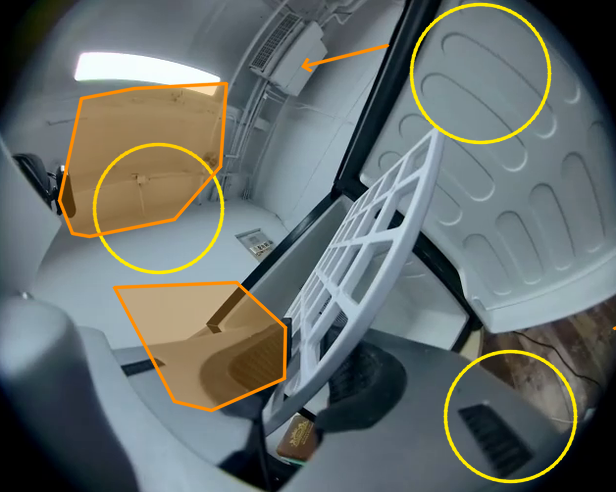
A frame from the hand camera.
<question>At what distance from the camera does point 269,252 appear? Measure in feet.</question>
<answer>6.1 ft</answer>
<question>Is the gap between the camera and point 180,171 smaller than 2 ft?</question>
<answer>no</answer>
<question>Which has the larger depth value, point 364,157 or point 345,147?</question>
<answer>point 345,147</answer>
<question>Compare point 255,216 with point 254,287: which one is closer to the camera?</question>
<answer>point 254,287</answer>
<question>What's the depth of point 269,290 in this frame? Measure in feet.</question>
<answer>1.0 ft</answer>
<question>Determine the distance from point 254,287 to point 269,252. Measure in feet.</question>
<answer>5.4 ft</answer>
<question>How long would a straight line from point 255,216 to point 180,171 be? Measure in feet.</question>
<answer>4.0 ft</answer>
